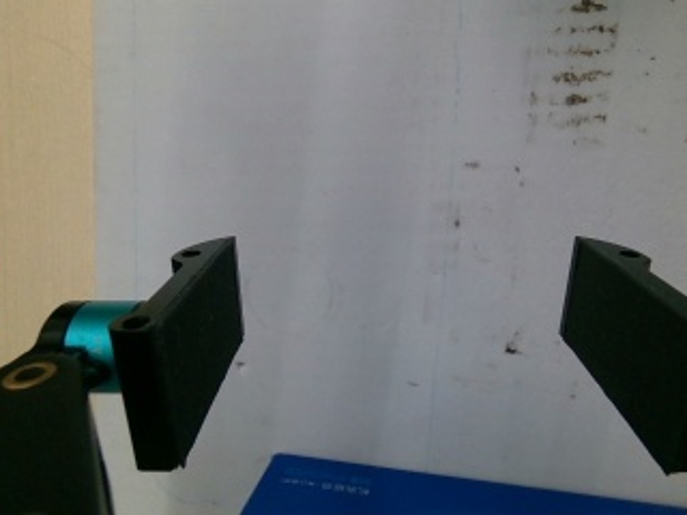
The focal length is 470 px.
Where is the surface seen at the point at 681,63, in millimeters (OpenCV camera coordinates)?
(166, -95, 220)

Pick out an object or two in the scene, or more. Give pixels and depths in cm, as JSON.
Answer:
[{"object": "stained sheet", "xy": [359, 162], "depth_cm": 25.0}]

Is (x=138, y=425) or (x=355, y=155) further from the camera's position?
(x=355, y=155)

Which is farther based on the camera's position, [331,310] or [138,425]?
[331,310]

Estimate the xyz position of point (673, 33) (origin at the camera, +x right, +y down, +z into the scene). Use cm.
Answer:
(16.1, -11.0, 21.9)

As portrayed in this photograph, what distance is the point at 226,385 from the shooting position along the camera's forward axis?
0.280 meters

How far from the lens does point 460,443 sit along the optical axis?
10.33 inches

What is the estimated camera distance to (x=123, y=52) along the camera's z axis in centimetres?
26.3

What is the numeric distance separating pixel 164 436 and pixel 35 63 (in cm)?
30.1

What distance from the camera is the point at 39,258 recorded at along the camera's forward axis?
30.3cm

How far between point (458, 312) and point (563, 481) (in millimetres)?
115

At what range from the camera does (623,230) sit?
0.234 m

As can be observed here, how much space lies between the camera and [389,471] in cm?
26.8

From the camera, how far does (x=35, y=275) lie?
0.305 m

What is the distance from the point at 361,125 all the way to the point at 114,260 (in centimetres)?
16.6

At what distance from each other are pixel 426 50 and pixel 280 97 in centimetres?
8.1

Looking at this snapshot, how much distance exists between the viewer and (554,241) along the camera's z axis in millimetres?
240

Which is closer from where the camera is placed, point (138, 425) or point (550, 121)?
point (138, 425)
